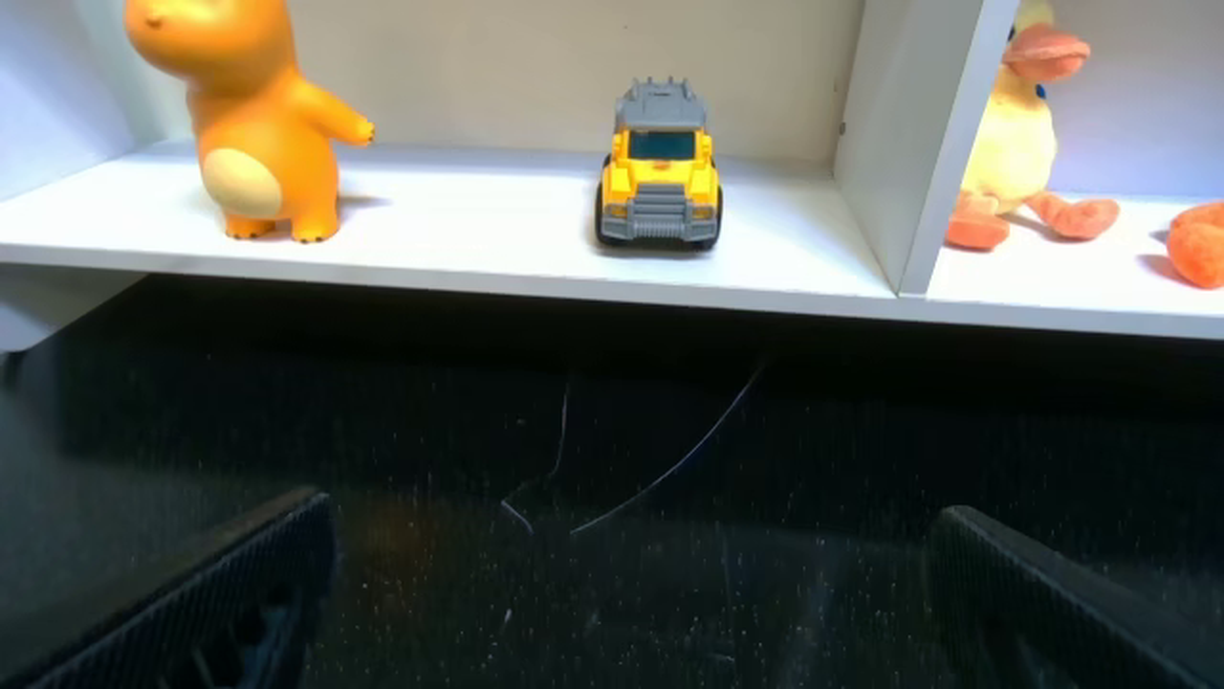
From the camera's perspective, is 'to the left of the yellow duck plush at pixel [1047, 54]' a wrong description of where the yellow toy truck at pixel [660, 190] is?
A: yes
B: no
B
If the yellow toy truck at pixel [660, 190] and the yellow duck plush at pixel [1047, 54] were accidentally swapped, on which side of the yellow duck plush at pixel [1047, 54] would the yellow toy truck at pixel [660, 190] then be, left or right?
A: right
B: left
A
